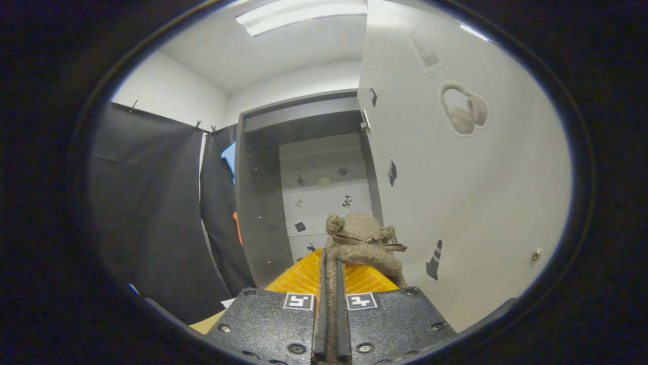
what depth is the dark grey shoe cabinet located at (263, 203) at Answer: 493mm.
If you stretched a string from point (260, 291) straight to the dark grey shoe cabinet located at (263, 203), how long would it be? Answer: Best guess: 464mm.
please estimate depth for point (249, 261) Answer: Looks like 342mm.
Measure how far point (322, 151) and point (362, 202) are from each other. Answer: ~287mm
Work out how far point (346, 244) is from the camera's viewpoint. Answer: Depth: 124mm.
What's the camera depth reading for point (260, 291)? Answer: It's roughly 62mm from the lens.
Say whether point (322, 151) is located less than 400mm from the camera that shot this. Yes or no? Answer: no
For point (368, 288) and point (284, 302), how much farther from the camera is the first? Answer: I'd say 23mm.
